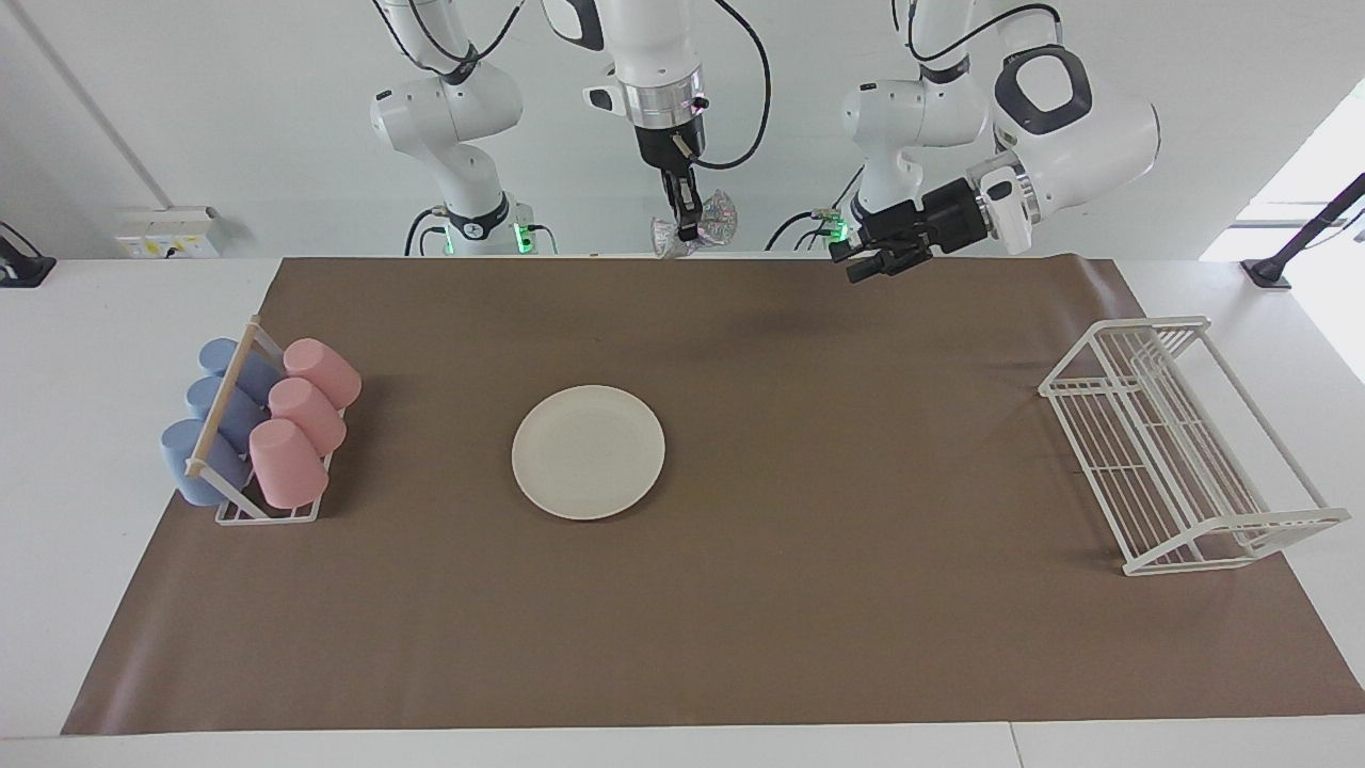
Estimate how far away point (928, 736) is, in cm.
77.7
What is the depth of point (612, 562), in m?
0.899
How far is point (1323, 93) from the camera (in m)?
1.720
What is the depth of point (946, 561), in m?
0.906
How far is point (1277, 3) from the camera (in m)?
1.529
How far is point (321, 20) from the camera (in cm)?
146.9
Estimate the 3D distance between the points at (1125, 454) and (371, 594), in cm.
111.1
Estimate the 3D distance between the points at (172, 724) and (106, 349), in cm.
66.2
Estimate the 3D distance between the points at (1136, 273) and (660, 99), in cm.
107.5
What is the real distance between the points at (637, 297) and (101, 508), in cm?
85.2
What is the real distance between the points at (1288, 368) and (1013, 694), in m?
0.830
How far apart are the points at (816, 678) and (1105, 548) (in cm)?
46.3
